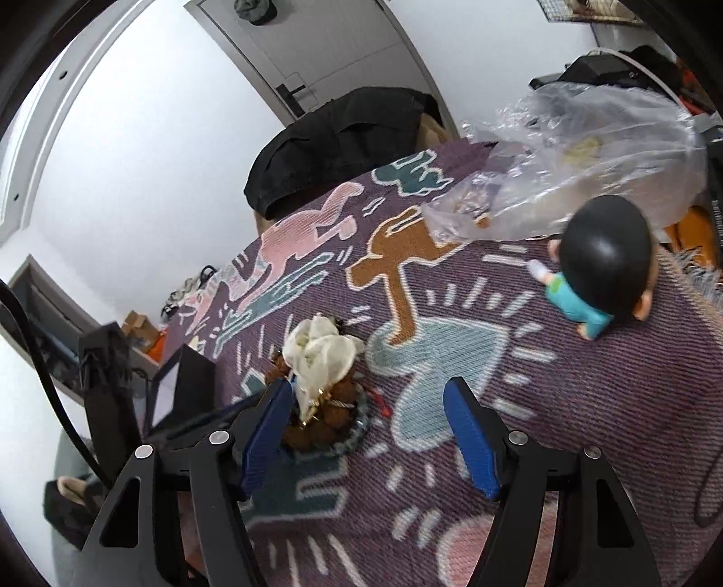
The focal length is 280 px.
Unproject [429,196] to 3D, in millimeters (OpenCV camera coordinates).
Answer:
(83, -148, 332)

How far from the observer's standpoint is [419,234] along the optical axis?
0.959 feet

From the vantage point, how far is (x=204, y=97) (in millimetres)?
1036

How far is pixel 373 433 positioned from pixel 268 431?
0.120 m

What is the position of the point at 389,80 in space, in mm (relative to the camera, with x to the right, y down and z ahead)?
(133, -1304, 1168)

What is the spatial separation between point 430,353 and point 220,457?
0.164 metres

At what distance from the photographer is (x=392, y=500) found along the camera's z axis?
145mm

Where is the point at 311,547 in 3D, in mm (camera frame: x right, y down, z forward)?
(-39, 170, 143)

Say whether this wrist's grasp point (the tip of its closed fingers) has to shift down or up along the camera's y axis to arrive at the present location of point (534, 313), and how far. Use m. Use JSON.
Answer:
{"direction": "up", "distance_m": 0.035}

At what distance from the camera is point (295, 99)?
46.41 inches

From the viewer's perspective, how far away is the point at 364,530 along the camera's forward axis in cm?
13.8

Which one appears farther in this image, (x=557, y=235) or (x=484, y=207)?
(x=484, y=207)

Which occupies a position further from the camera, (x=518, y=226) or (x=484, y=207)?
(x=484, y=207)

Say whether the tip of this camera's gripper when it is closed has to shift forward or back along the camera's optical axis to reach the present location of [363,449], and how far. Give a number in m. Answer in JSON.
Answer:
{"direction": "forward", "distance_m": 0.051}

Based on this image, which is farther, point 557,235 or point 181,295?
point 181,295

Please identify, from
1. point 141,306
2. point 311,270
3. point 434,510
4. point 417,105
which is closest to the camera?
point 434,510

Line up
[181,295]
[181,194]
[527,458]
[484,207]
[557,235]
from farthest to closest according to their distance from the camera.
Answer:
1. [181,295]
2. [181,194]
3. [484,207]
4. [557,235]
5. [527,458]

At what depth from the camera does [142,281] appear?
5.769ft

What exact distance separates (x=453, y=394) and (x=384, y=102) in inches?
24.11

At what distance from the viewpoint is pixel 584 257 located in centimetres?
10.3

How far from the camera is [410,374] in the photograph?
20.0cm

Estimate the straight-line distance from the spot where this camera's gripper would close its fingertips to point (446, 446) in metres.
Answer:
0.073

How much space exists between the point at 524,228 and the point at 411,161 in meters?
0.280

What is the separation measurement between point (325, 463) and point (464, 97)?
1536 mm

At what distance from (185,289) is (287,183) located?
1.568m

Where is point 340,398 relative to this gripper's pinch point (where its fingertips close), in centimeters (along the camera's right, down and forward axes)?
(-1.9, 2.6, 6.2)

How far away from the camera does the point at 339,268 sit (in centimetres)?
33.2
